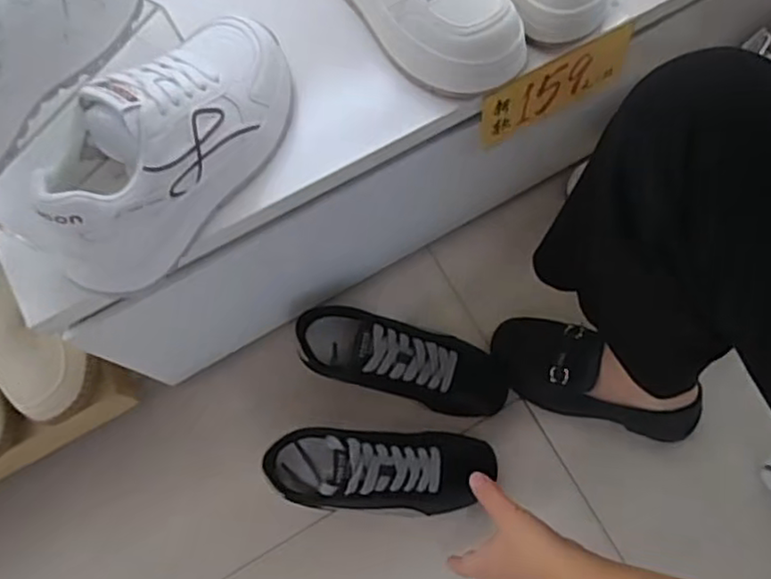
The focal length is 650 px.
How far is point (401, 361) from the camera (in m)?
0.669
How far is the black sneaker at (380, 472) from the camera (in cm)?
67.5
